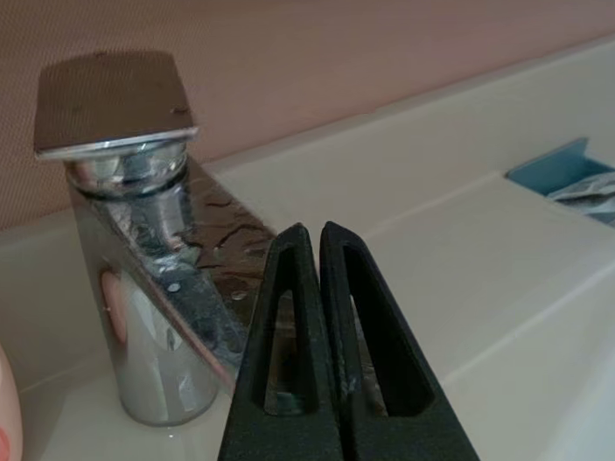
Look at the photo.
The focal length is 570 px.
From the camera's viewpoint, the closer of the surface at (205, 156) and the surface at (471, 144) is the surface at (205, 156).
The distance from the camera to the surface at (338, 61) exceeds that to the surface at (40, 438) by nine centimetres.
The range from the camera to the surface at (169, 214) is seventeen centimetres.
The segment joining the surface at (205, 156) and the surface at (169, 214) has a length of fifteen centimetres.
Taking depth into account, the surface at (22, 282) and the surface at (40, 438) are eight centimetres apart.
